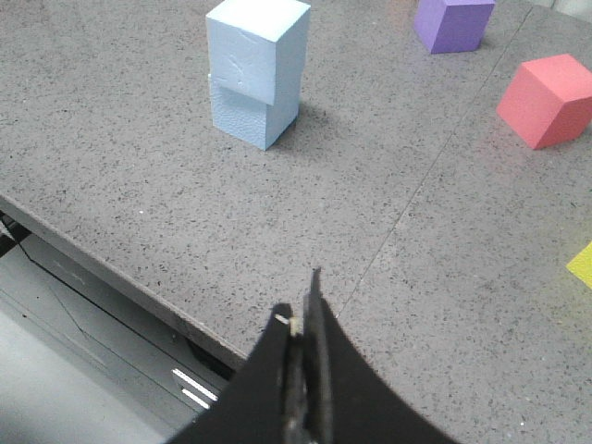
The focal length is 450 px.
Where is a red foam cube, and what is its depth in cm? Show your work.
Position in the image: (546, 105)
Endpoints: (516, 72), (584, 129)
Size in pixels = sqrt((584 - 516)^2 + (129 - 72)^2) = 89 px
Physical size ≈ 8.9 cm
Depth = focal length * physical size / size in pixels = 450 * 8.9 / 89 = 45.0 cm
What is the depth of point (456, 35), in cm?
52.9
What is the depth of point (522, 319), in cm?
33.9
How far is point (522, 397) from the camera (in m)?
0.304
